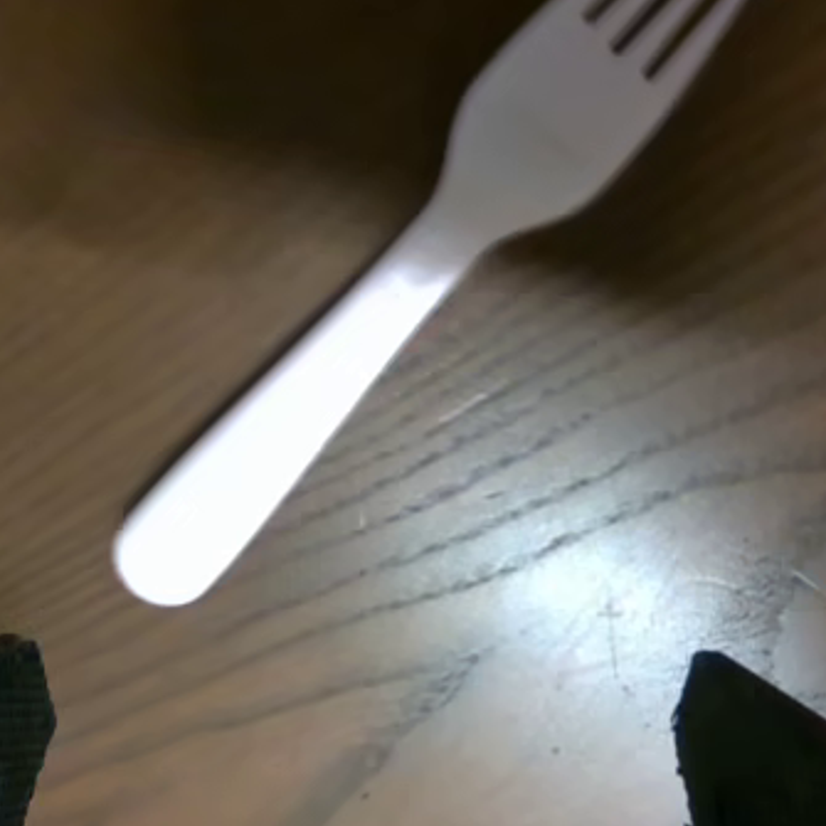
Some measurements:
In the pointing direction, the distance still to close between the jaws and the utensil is 6 centimetres.
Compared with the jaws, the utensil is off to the right.
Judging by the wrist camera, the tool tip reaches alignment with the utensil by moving up.
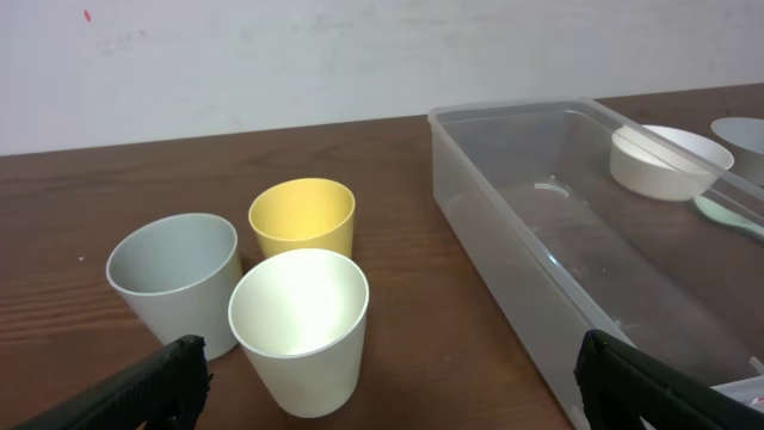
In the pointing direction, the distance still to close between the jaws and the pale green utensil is 18 centimetres.
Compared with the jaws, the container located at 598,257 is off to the right.
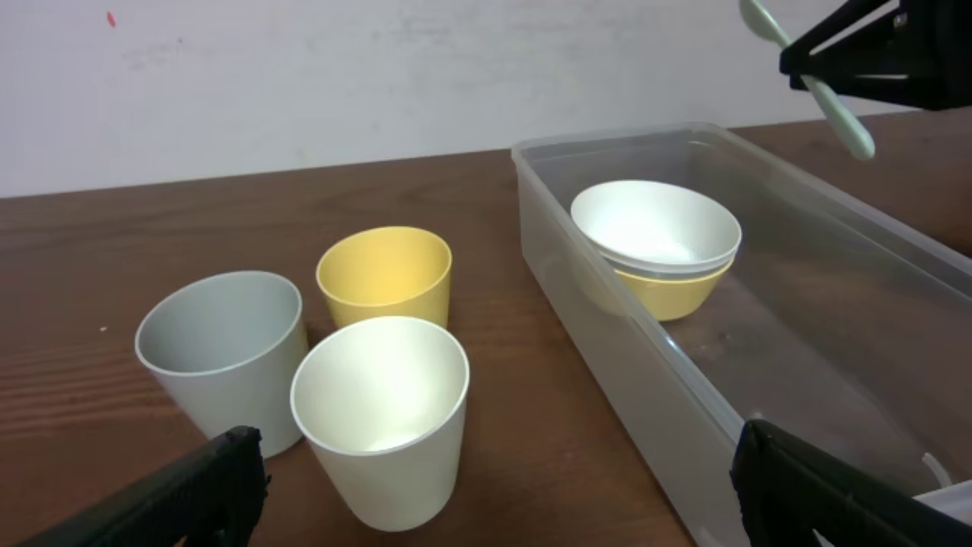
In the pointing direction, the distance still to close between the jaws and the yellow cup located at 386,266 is 22 centimetres.
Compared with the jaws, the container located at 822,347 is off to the right.
